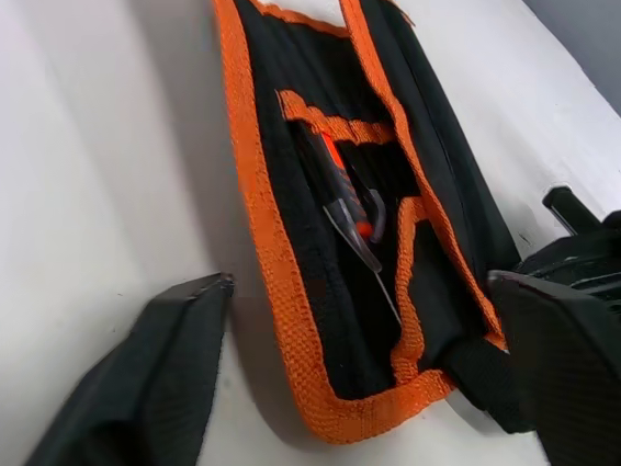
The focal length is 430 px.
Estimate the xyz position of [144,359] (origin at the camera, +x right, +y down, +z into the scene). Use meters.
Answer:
(-0.025, 0.019, 0.065)

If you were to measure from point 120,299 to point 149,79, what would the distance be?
0.251 ft

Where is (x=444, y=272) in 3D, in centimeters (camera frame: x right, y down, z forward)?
(4.8, 1.4, 15.2)

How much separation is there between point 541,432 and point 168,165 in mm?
112

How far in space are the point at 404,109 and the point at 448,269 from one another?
71 mm

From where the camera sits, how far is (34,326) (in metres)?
0.087

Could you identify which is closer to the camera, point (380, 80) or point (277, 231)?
point (277, 231)

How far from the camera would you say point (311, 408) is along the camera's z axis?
9.5 cm

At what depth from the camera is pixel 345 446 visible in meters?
0.107

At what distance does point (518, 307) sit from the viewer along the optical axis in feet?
0.291

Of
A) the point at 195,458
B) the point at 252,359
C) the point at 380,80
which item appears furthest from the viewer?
the point at 380,80

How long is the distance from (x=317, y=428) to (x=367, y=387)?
17 millimetres

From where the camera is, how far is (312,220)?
11.8cm

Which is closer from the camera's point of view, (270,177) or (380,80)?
(270,177)

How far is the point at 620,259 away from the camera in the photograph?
17.1 centimetres

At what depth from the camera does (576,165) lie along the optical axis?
0.365 meters

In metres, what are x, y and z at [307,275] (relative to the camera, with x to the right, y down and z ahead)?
(-0.001, 0.011, 0.109)

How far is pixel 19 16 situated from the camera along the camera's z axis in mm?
124

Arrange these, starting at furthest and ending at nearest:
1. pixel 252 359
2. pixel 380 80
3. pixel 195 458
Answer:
1. pixel 380 80
2. pixel 252 359
3. pixel 195 458

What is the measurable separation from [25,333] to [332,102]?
124 mm

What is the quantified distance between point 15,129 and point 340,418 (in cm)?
10.5

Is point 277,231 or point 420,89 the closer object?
point 277,231

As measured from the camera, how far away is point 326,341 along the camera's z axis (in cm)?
10.3
